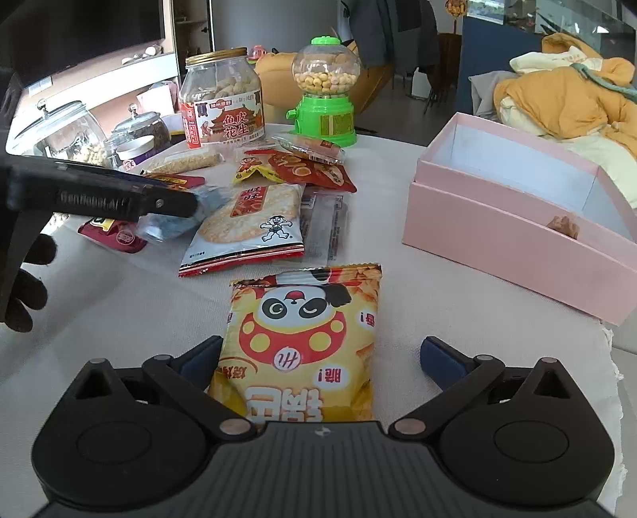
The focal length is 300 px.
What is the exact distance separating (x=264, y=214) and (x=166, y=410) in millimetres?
165

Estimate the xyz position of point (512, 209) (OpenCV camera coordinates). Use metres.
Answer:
(0.121, -0.038, 0.158)

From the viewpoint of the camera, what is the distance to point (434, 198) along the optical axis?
0.18 meters

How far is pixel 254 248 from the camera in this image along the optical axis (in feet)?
0.60

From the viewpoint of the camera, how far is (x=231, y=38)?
7.272ft

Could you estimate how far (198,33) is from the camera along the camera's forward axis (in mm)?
1736

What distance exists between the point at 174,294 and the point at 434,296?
0.17 meters

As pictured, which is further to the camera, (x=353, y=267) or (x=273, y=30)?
(x=273, y=30)

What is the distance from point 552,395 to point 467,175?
5.72 inches

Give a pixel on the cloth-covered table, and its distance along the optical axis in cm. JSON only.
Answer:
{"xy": [120, 303], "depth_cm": 17.6}

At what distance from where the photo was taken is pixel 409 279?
0.19 meters

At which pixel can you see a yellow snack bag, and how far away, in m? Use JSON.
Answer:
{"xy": [301, 345], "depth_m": 0.125}

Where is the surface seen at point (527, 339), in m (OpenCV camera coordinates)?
(0.127, 0.043, 0.149)

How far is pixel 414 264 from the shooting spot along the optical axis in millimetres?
201

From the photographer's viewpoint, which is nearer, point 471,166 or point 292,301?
point 292,301

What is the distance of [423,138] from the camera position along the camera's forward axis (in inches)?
76.45

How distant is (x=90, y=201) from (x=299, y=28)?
4.09 metres

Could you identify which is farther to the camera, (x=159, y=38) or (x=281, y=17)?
(x=281, y=17)

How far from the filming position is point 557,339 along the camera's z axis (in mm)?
147
